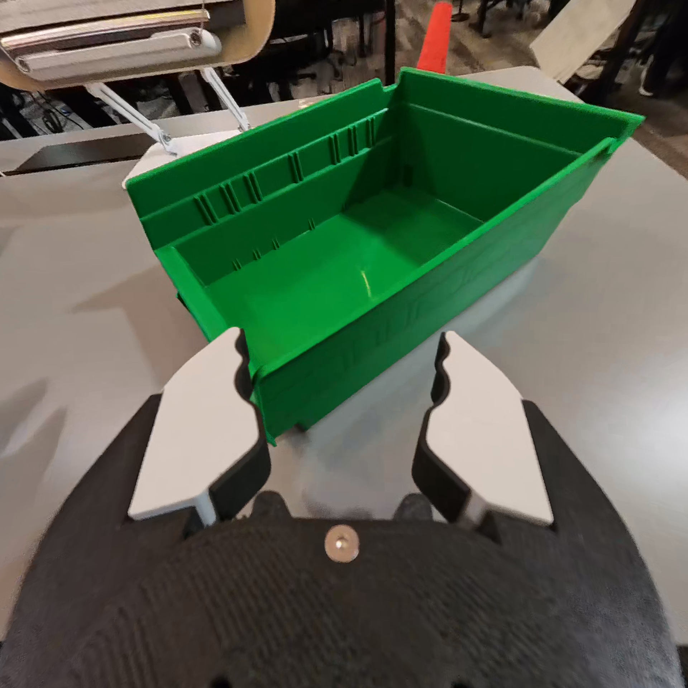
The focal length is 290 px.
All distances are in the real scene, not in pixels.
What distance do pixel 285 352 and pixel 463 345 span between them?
15.4 cm

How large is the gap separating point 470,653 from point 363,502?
0.140m

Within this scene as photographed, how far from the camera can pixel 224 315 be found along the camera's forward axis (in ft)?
0.864

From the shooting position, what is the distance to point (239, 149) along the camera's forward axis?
23.7cm

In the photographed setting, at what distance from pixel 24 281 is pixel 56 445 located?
0.241m

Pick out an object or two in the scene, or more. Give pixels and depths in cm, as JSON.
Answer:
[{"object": "empty green plastic bin", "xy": [409, 320], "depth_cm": 16.9}, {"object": "grey table", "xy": [595, 297], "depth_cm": 23.3}, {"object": "orange cone", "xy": [434, 37], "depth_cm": 216.8}, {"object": "stand", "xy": [130, 44], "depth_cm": 28.4}]

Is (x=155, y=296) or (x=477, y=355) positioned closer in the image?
(x=477, y=355)

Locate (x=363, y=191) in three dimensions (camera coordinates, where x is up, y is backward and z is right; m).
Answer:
(0.175, -0.332, 0.023)

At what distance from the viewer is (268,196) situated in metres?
0.273

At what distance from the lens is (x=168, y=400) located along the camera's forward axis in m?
0.085

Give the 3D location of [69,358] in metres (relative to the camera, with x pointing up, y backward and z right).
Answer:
(-0.013, -0.257, -0.244)

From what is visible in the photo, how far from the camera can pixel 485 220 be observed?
289mm

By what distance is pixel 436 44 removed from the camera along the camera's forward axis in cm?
218.8

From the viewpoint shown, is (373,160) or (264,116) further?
(264,116)

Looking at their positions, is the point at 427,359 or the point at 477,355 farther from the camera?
the point at 427,359

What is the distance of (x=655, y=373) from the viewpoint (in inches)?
7.63

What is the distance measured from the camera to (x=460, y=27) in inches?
130.73

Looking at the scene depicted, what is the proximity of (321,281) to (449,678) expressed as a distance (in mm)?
261
